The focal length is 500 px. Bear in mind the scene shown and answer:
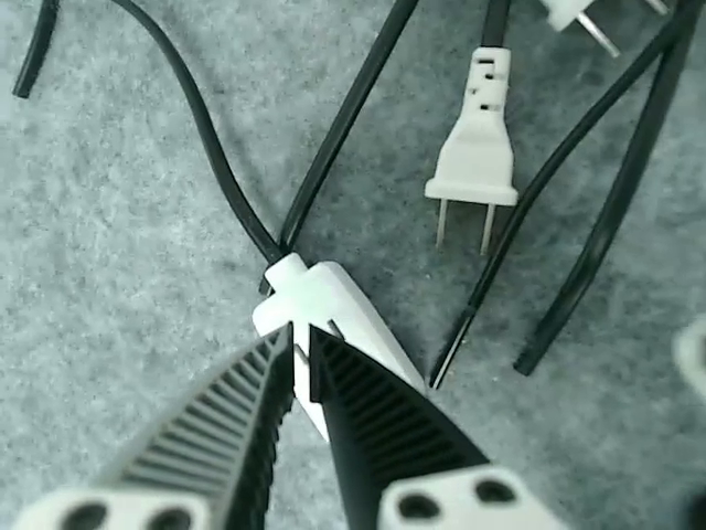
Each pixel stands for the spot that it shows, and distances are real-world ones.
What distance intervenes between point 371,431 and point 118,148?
130mm

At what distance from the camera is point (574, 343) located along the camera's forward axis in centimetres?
13.9

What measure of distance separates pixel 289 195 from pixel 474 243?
58 millimetres

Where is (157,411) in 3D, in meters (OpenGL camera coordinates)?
(-0.067, -0.051, -0.173)

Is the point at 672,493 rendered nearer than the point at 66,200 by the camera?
Yes

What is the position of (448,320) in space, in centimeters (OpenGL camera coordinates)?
(2.9, -1.7, -14.7)

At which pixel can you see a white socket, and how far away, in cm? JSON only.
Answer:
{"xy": [344, 308], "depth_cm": 13.4}

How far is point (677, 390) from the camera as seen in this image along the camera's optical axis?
0.442ft

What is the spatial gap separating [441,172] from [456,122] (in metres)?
0.019

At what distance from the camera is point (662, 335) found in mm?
134

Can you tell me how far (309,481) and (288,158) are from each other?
0.103m

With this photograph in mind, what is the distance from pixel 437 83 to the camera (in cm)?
14.1

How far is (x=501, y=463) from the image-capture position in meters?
0.147

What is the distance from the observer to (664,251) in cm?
13.2

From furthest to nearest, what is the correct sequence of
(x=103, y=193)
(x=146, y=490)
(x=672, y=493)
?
(x=103, y=193) → (x=672, y=493) → (x=146, y=490)

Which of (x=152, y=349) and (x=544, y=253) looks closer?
(x=544, y=253)

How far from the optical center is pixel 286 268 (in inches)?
5.69

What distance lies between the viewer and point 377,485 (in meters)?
0.079
